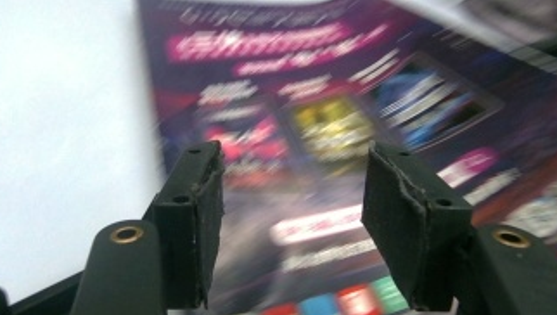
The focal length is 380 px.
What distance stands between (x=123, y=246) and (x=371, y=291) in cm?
10.5

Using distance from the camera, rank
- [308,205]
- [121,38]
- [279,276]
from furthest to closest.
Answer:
[121,38]
[308,205]
[279,276]

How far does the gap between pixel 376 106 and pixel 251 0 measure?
158 millimetres

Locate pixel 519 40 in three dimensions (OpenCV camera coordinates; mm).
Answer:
(202, -98, 323)

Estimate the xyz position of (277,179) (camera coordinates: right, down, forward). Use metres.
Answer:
(-0.001, 0.010, 0.173)

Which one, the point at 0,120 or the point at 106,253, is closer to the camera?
the point at 106,253

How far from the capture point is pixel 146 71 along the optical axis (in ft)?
0.74

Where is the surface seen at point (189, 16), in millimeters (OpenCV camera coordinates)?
(-62, -98, 257)

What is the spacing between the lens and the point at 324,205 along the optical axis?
0.551ft

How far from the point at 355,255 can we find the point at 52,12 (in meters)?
0.27

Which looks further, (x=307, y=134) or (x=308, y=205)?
(x=307, y=134)

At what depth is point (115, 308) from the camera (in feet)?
0.16

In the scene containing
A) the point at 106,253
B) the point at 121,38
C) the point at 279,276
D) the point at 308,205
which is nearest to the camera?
the point at 106,253

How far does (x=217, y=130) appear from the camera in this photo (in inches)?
7.38

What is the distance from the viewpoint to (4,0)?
264mm

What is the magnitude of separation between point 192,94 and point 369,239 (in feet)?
0.38

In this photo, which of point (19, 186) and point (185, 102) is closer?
point (19, 186)

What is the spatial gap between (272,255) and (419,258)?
0.08 m

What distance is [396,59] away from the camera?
26.3 cm

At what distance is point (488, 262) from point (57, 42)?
267mm

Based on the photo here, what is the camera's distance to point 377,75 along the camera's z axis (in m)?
0.25

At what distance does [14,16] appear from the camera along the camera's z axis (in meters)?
0.25

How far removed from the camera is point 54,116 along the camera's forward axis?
0.19 meters
